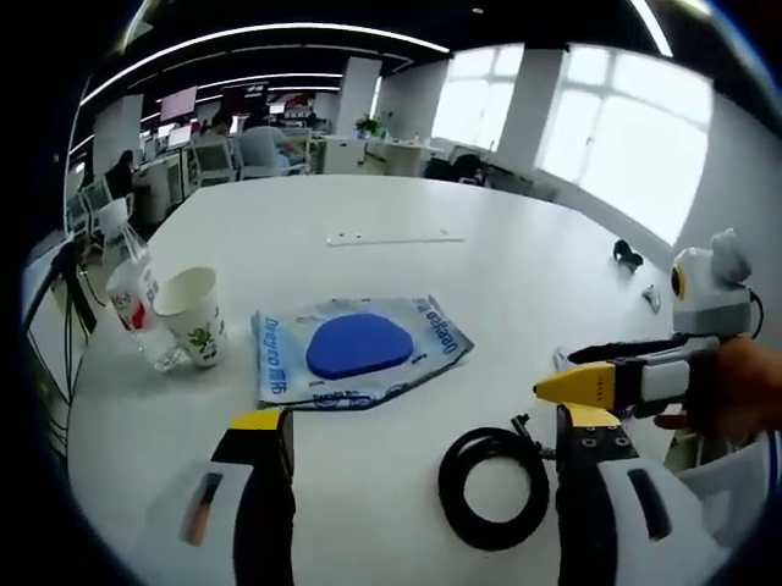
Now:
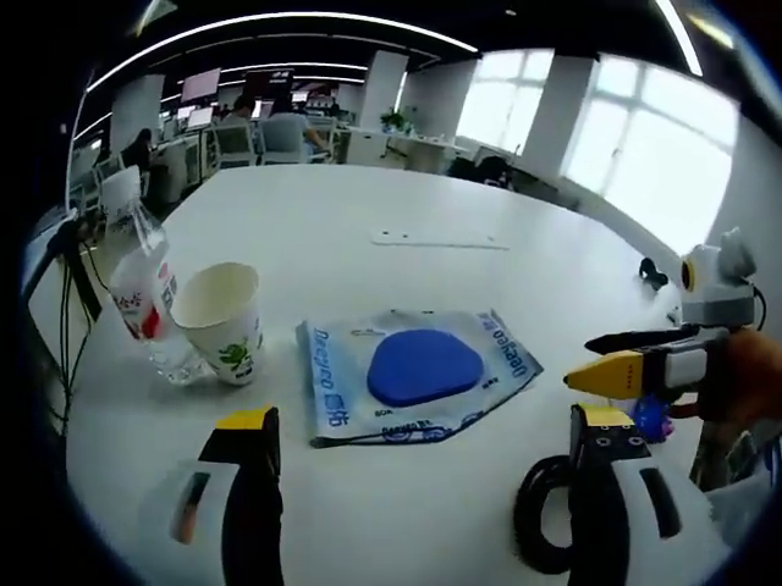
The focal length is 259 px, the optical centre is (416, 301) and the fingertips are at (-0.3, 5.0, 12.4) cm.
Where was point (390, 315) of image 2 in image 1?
[331, 304]
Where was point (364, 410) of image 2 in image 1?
[301, 381]
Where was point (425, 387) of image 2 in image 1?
[356, 362]
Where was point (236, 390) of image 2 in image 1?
[205, 370]
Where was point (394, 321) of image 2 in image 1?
[334, 309]
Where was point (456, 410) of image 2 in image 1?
[384, 383]
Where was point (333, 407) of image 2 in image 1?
[276, 378]
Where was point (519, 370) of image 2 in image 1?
[450, 347]
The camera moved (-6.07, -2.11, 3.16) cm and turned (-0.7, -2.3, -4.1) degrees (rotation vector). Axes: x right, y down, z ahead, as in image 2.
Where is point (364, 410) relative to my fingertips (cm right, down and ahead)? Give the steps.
Match in image 1: (301, 381)
Lens distortion: too large to triangulate
Depth by eye ≈ 18.4 cm
Right of the camera ≈ -4.0 cm
Down from the camera ≈ 8.4 cm
From the fingertips = (right, down, depth) − fingertips = (-4.0, 8.4, 18.4) − (-0.3, 5.0, 12.4) = (-3.7, 3.4, 6.0) cm
Between the fingers? no
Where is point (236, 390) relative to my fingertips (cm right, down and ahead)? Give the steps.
Match in image 1: (205, 370)
Lens distortion: large, but it has little effect on this depth
With the camera's turn undone = (205, 370) rotated by (0.7, 2.3, 4.1) degrees = (218, 350)
Parallax in y = 350 − 390 = -40 px
Pixels from centre = 350 − 301 = 49 px
Depth = (focal length × move down − pixels from centre × move ahead) ÷ parallax = (259 × (-2.11) − 49 × 3.16) ÷ (-40) = (-546.49 − 154.84) ÷ (-40) = -701.33 ÷ (-40) = 17.5 cm
Right of the camera ≈ -15.7 cm
Down from the camera ≈ 7.7 cm
From the fingertips = (right, down, depth) − fingertips = (-15.7, 7.7, 17.5) − (-0.3, 5.0, 12.4) = (-15.4, 2.7, 5.1) cm
Between the fingers? no
